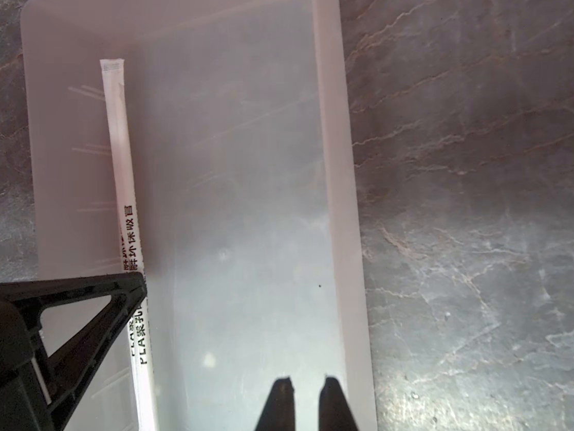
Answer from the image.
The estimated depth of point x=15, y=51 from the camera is 29 cm.
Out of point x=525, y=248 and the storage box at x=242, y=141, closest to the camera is point x=525, y=248.
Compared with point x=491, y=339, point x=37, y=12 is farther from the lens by 3 cm.
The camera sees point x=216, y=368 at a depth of 22 cm.
